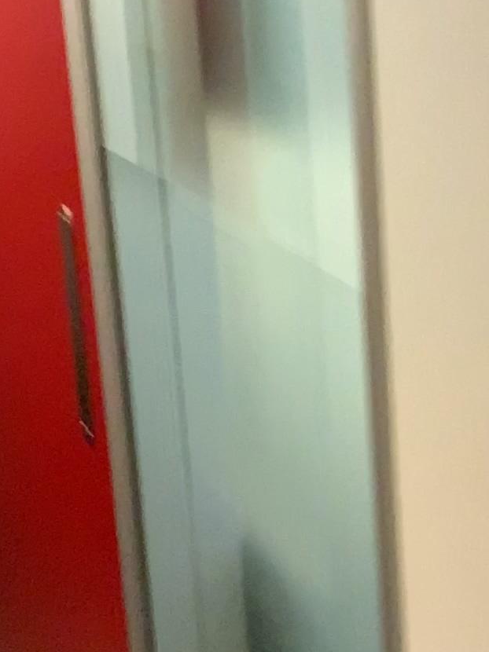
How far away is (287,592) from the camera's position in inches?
43.4

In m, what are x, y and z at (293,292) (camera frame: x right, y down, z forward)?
(0.04, -0.03, 0.98)

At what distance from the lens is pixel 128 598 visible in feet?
3.93

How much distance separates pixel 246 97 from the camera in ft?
3.17

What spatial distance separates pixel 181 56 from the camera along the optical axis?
97cm

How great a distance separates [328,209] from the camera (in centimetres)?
89

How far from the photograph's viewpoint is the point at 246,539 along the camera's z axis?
43.2 inches

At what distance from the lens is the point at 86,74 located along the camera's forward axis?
1001 millimetres

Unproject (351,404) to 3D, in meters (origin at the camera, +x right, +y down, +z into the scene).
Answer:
(0.08, 0.06, 0.96)

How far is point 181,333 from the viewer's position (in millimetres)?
1042

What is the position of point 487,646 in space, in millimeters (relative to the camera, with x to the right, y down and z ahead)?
(104, 135, 556)

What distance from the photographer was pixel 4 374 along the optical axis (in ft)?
5.11
